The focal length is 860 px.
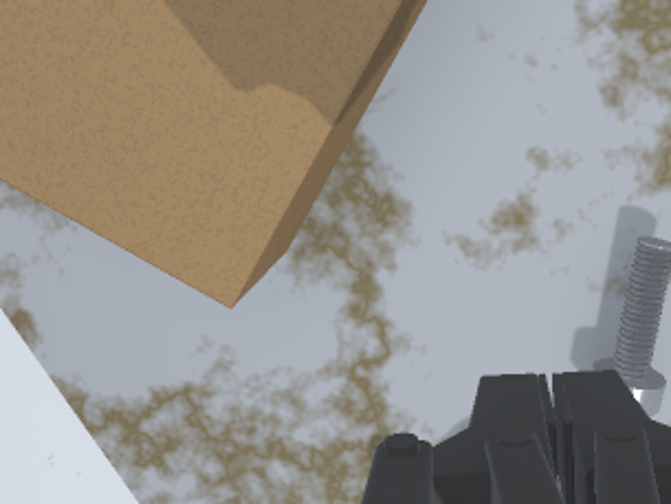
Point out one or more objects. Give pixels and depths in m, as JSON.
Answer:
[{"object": "bolt", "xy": [643, 324], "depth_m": 0.251}]

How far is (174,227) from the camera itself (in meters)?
0.23

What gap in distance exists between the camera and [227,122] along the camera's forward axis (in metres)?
0.21

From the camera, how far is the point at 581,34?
24.7 cm

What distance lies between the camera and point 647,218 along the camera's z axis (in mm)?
258
